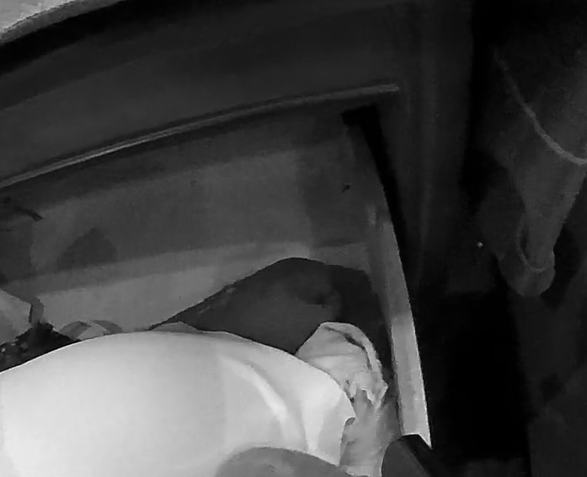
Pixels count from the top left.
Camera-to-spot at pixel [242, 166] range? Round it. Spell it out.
thirty-six centimetres
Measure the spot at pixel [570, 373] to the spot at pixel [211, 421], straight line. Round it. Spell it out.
twenty-five centimetres
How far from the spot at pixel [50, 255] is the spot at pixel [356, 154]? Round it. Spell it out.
twenty-five centimetres
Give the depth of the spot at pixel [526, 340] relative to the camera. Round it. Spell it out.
thirty-eight centimetres
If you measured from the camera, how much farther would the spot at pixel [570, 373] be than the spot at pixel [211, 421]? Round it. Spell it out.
eleven centimetres
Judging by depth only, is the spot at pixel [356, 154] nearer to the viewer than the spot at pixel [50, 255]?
yes
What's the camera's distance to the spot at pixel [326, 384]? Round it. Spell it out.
twenty-one centimetres
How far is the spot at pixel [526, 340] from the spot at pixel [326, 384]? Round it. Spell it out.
twenty-five centimetres
